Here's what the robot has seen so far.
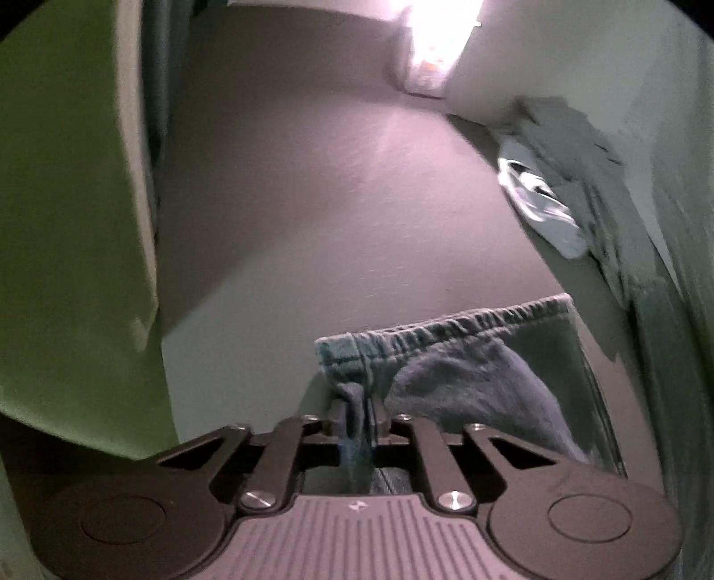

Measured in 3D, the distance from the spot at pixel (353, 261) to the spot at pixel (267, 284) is 6 centimeters.
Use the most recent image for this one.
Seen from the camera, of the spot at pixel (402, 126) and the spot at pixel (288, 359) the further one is the spot at pixel (402, 126).
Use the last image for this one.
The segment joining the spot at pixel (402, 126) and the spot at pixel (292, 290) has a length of 25 centimeters.
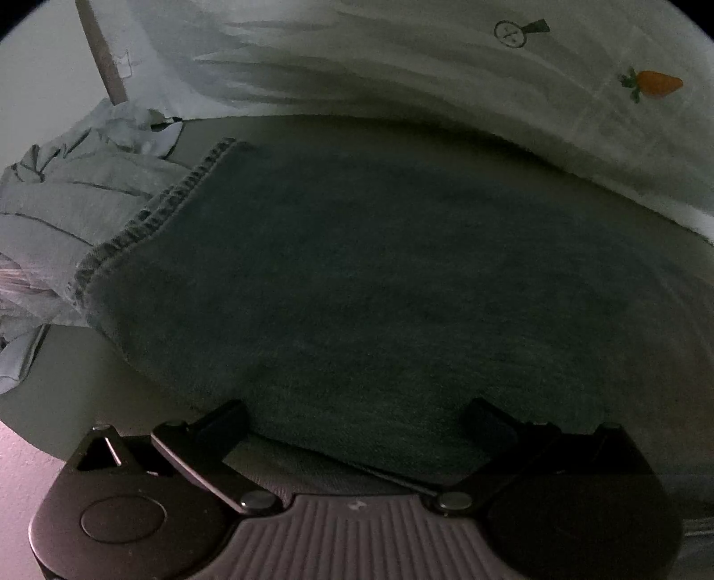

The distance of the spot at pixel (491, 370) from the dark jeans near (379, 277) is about 8 centimeters.
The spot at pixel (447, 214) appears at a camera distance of 22 centimeters.
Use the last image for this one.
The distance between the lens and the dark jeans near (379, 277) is 19 centimeters.
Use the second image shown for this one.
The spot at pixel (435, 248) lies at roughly 20 centimeters from the camera.
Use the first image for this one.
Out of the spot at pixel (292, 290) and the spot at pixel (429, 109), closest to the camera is the spot at pixel (292, 290).
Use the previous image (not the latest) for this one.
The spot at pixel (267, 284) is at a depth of 21 centimeters.
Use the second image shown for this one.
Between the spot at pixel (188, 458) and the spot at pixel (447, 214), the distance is 21 centimeters.
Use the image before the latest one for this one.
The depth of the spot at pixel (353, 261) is 24 centimeters.
